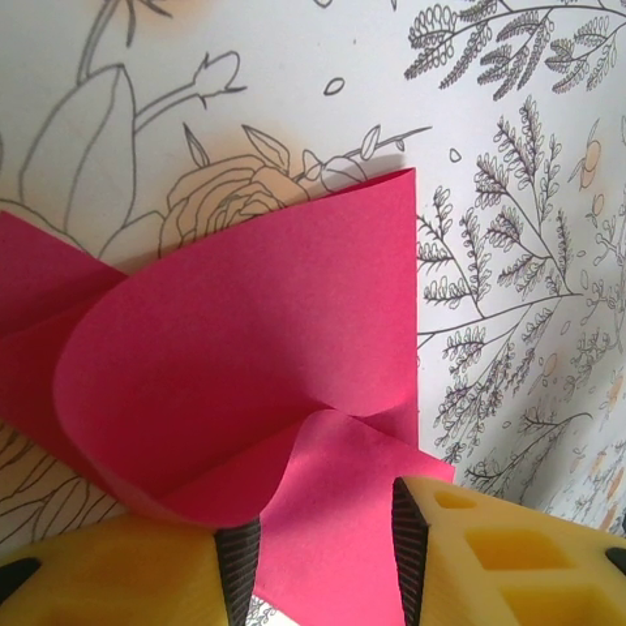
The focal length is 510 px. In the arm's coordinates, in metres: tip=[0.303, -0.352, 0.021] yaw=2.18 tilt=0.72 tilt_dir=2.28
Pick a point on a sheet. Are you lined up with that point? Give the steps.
Sheet: pixel (241, 378)
Going straight down, the gripper lands at: (298, 483)
Offset right in the image ≈ -0.011 m
Offset up in the image ≈ 0.027 m
Image right, in the arm's axes = (cos(yaw), sin(yaw)) = (cos(2.18), sin(2.18)) = (-0.572, 0.820)
Image up, in the arm's axes = (-sin(yaw), cos(yaw)) = (-0.820, -0.572)
Move = offset right · image right + offset up · image up = -0.011 · (-0.572, 0.820) + 0.027 · (-0.820, -0.572) = (-0.016, -0.024) m
Goal = tip + move = (0.303, -0.352) + (-0.016, -0.024) = (0.287, -0.376) m
Distance to move = √((-0.016)² + (-0.024)²) = 0.029 m
Lined up (within 0.02 m)? 0.029 ≥ 0.02, so no
